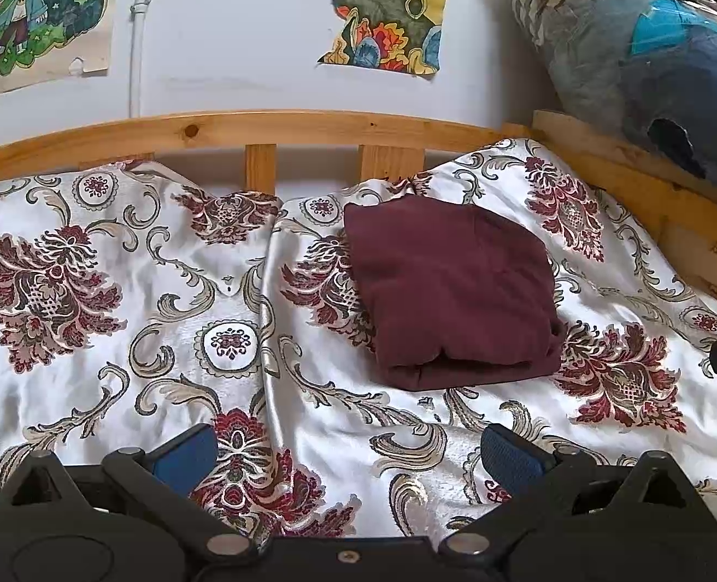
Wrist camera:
Between the shiny floral bedspread seen at x=70, y=280 and the wooden rail seen at x=214, y=130, the one closer to the camera is the shiny floral bedspread.
The distance separating the shiny floral bedspread seen at x=70, y=280 and the wooden rail seen at x=214, y=130 is roughly 31.9 cm.
The distance of the spot at pixel x=397, y=405 from the spot at pixel x=330, y=319 is about 12.1 cm.
